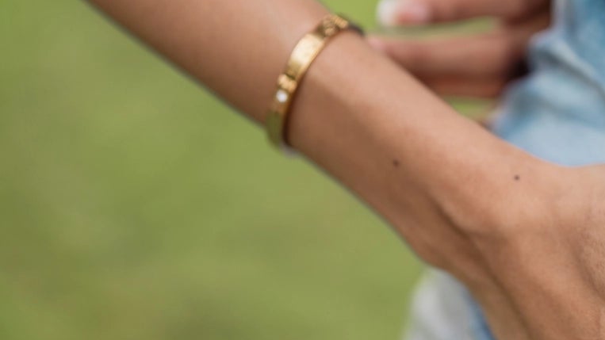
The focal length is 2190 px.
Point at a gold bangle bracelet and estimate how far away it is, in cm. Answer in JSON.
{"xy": [298, 71], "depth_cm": 90.8}
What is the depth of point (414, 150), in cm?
89.3
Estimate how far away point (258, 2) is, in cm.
90.0
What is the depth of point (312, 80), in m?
0.910
